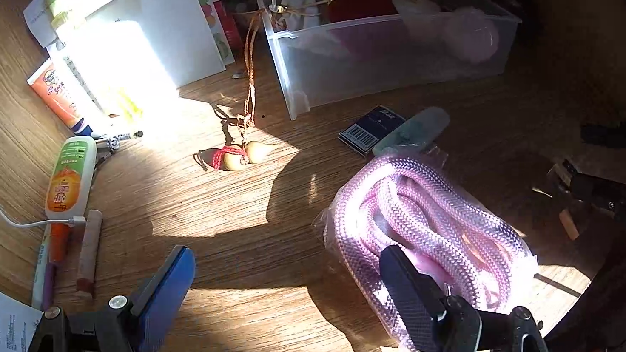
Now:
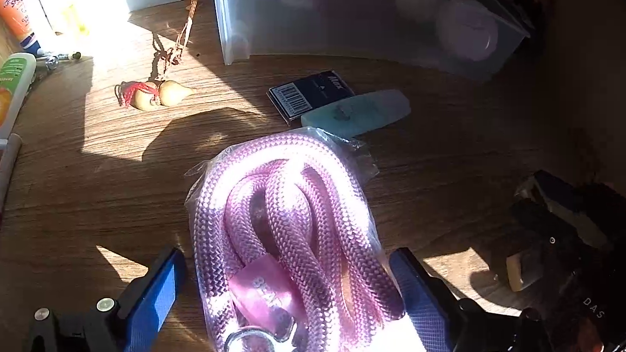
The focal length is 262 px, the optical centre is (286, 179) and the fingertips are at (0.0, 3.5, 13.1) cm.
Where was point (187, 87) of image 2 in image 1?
[268, 144]
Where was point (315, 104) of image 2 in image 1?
[380, 136]
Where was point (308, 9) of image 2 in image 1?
[348, 58]
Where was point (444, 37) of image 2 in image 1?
[455, 49]
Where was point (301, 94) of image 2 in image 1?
[366, 130]
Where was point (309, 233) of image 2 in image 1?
[428, 225]
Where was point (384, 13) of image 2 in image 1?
[406, 46]
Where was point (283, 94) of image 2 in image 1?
[352, 135]
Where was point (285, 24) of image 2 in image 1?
[333, 75]
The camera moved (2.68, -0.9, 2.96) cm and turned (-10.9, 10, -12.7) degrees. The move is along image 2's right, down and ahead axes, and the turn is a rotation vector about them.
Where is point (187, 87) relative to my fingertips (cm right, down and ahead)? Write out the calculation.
In image 1: (268, 144)
Lens distortion: too large to triangulate
Depth ≈ 14.8 cm
Right of the camera ≈ -6.2 cm
Down from the camera ≈ -5.8 cm
Offset = (right, down, depth) − fingertips = (-6.2, -5.8, 14.8) − (0.0, 3.5, 13.1) = (-6.2, -9.3, 1.7) cm
Would the fingertips close on that exact spot? no
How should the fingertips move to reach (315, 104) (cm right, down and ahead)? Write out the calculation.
In image 1: (380, 136)
Lens distortion: too large to triangulate
Depth ≈ 14.6 cm
Right of the camera = (x − centre x) × depth / focal length = (315 − 286) × 14.6 / 262 = 1.6 cm
Down from the camera = (y − centre y) × depth / focal length = (104 − 179) × 14.6 / 262 = -4.2 cm
Offset = (right, down, depth) − fingertips = (1.6, -4.2, 14.6) − (0.0, 3.5, 13.1) = (1.6, -7.7, 1.5) cm
Would the fingertips close on that exact spot? no
